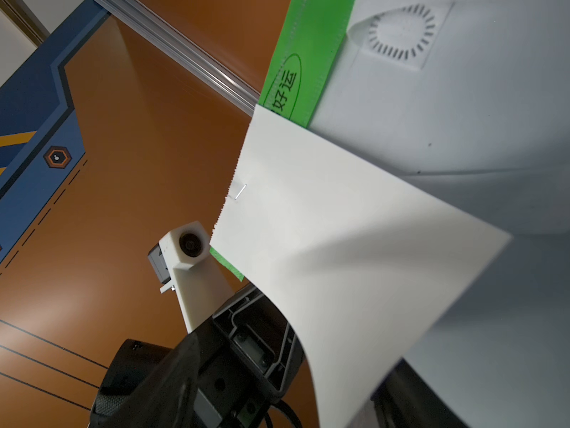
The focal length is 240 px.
- Let me know the depth of the staple at <240, 192>. In mm, please. A rough figure will do.
- about 141 millimetres
- Work out how far the spot at <66, 319> is from the camera's viewpoint. In mm, please. A rough figure will do.
- about 473 millimetres
- Estimate the distance that separates the staple at <240, 192> and the spot at <104, 309>. In mm, please. A rough figure will do.
- about 528 millimetres
- camera to the spot at <556, 66> distance pls
In mm, please. A rough figure will do.
- about 65 millimetres
- Seen from the camera, which is farther off, the spot at <454, 40> or the spot at <104, 309>?
- the spot at <104, 309>
- I wonder if the spot at <373, 343> is further away from the camera than the spot at <236, 347>. Answer yes or no.
- no
